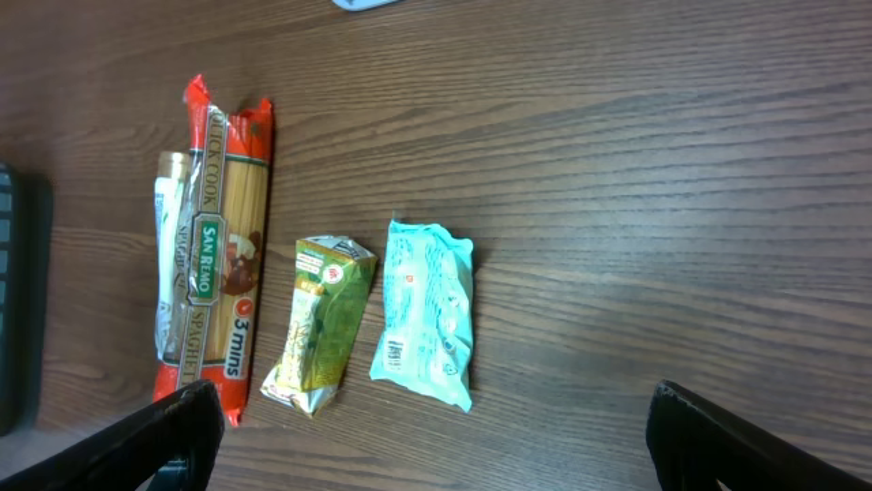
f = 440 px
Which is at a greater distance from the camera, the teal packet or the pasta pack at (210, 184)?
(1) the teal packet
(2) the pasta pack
2
